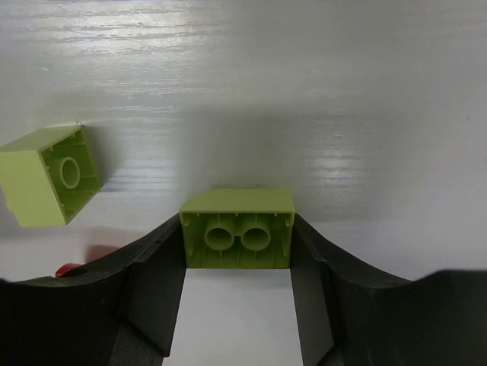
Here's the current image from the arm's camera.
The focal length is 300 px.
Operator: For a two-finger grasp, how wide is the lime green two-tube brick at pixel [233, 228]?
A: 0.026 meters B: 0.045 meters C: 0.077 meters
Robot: B: 0.045 meters
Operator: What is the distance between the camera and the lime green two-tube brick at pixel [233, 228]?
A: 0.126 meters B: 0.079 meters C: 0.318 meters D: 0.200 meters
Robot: A: 0.126 meters
